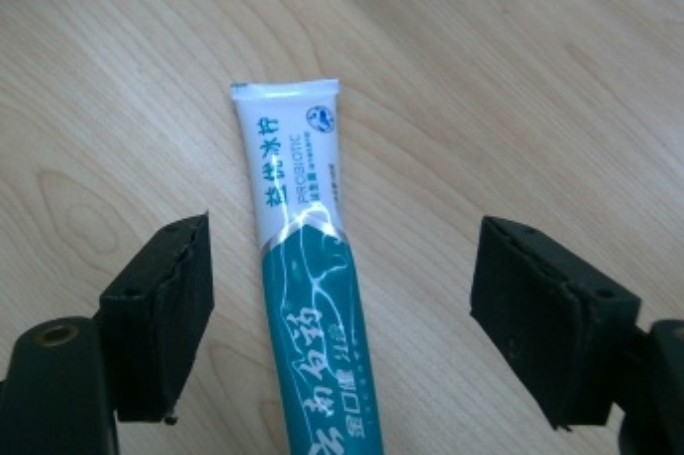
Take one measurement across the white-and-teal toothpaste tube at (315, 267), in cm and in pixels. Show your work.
Physical span: about 3.3 cm
Endpoints: (263, 274), (353, 263)
Apparent span = sqrt((353 - 263)^2 + (274 - 263)^2) = 91 px
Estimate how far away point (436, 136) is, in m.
0.20
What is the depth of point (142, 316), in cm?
6.6
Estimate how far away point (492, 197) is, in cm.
19.2
